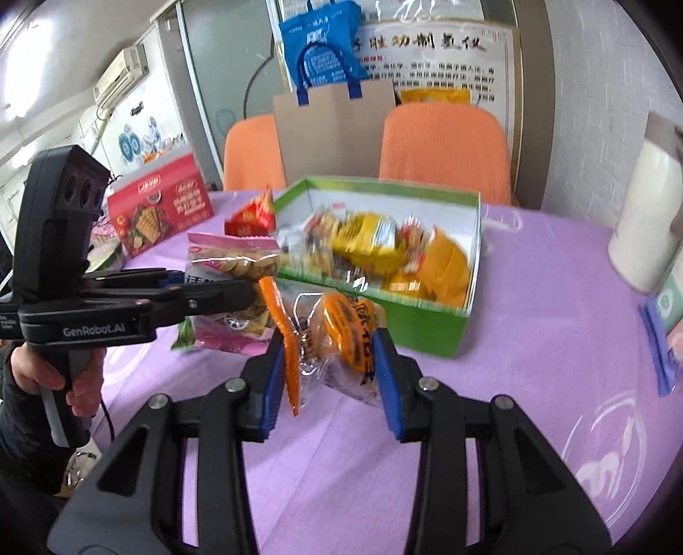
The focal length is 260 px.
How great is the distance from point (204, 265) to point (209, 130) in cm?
153.3

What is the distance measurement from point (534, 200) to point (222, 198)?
1138 millimetres

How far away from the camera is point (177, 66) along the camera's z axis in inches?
41.53

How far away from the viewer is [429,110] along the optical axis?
1.869ft

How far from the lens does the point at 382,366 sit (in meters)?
0.094

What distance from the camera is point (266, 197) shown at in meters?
0.300

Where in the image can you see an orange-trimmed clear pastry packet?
[337, 337]

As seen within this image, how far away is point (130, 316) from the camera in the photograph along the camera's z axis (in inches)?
3.31

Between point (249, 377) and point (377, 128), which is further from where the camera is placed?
point (377, 128)

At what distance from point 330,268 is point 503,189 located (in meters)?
0.585

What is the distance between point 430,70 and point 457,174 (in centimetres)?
47.7

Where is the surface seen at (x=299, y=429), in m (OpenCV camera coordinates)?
(-0.025, 0.132, 0.185)

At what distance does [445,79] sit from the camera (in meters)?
0.693

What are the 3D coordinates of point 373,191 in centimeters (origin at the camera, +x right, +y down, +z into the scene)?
(6.5, -11.3, 37.2)

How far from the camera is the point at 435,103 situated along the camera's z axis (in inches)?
22.08

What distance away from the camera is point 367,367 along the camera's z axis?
0.360ft

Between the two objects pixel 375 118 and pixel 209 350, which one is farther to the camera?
pixel 375 118

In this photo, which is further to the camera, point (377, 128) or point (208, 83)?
point (208, 83)
